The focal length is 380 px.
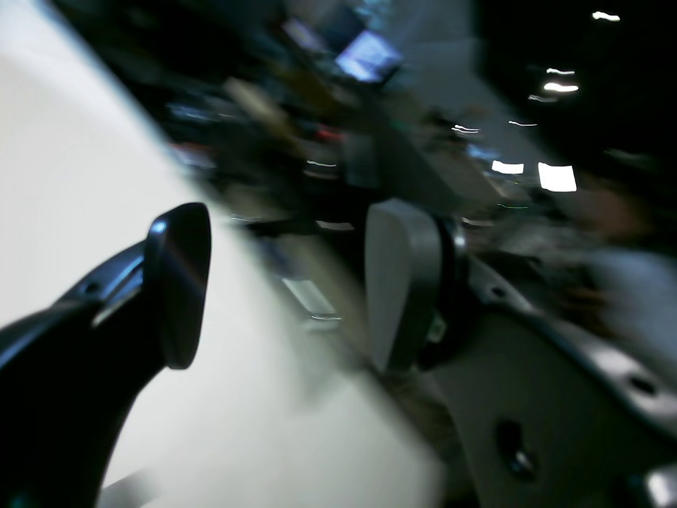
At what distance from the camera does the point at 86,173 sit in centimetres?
41.6

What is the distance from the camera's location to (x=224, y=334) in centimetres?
41.5

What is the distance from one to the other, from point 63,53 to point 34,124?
0.222 metres

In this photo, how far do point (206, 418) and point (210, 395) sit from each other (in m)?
0.024

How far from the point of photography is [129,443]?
0.265 metres

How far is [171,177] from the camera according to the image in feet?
1.782

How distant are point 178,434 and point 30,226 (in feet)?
0.748

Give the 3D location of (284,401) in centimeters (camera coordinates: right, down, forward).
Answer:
(-6.0, 16.2, 41.3)

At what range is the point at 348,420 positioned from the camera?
0.469 meters

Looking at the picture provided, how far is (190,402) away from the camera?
32.7 centimetres

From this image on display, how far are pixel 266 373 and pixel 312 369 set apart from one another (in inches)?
3.07

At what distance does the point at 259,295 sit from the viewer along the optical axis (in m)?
0.509

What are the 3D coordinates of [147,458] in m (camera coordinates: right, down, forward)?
(-0.141, 0.151, 0.267)

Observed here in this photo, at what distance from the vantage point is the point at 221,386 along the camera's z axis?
14.35 inches

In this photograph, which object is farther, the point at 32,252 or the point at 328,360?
the point at 328,360

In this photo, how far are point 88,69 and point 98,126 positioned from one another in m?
0.158

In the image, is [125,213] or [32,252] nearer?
[32,252]

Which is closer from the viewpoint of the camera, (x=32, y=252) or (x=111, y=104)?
(x=32, y=252)

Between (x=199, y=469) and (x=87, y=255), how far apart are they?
0.727 feet

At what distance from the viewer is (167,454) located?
0.281 meters

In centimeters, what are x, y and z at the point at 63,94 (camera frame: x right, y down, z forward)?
(-36.8, -21.3, 48.1)
